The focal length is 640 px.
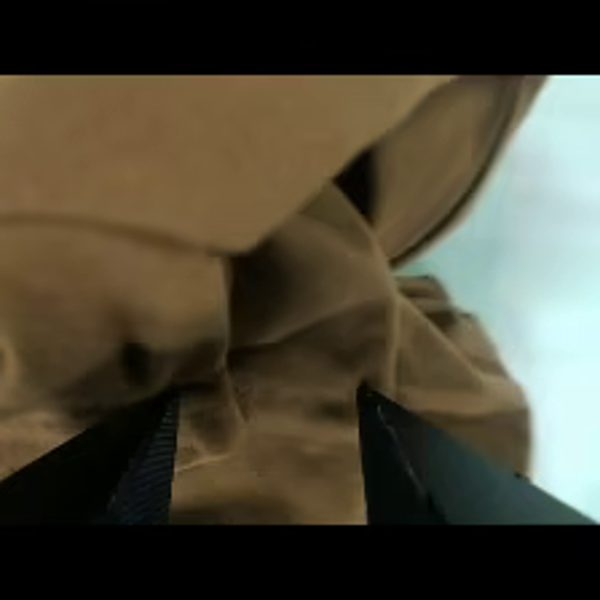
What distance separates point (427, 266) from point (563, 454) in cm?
7.8

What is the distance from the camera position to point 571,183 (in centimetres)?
19.9

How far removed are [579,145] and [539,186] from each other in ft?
0.056

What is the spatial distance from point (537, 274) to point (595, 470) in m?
0.069

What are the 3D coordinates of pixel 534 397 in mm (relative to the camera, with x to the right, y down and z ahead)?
(83, 28, 209)

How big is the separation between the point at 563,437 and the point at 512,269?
0.059m

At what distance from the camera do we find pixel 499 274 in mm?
202

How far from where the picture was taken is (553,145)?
19.7cm

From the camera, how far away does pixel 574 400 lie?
0.210 metres

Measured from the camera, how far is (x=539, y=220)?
0.200 meters

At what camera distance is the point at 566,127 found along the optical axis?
196 mm

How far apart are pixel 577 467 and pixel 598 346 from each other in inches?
1.60

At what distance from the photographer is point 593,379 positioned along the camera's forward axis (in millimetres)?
209

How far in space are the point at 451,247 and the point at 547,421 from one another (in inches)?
2.62

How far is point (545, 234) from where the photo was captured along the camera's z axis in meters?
0.201

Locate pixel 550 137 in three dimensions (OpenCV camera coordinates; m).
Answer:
(0.083, -0.053, 0.197)

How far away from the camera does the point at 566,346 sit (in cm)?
20.7

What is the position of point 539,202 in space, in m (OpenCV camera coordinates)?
(0.081, -0.034, 0.199)
